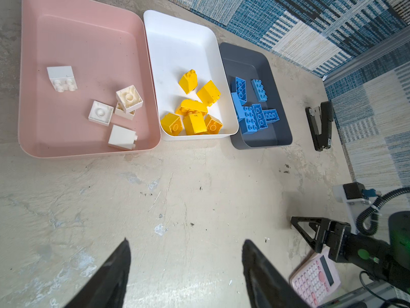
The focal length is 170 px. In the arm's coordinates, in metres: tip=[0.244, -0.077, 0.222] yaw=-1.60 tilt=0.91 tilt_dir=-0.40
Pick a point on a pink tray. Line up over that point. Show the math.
Pink tray: at (83, 40)
Going straight down, the gripper lands at: (127, 229)
Gap right in the image: about -0.114 m
Gap up in the image: about 0.309 m
Image right, in the arm's axes = (cos(yaw), sin(yaw)) = (cos(-1.60), sin(-1.60)) = (-0.029, -1.000)
Image up, in the arm's axes = (-sin(yaw), cos(yaw)) = (1.000, -0.029)
Move = gap right * image right + gap up * image up = -0.114 * (-0.029, -1.000) + 0.309 * (1.000, -0.029) = (0.312, 0.105) m
New position = tip + move = (0.244, -0.077) + (0.312, 0.105) = (0.556, 0.028) m
Length of the move = sqrt(0.312^2 + 0.105^2) = 0.329 m
Already lined up (within 0.02 m)? 0.329 >= 0.02, so no
